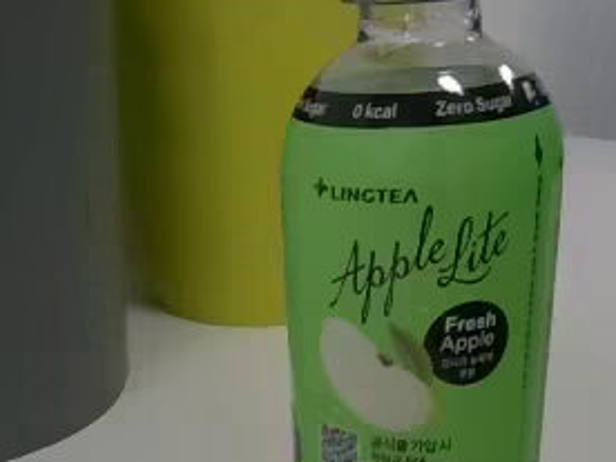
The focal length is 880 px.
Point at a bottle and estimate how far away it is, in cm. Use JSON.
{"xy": [420, 309], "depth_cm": 18.3}
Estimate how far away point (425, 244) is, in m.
0.177
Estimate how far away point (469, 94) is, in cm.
17.1
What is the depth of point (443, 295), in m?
0.181
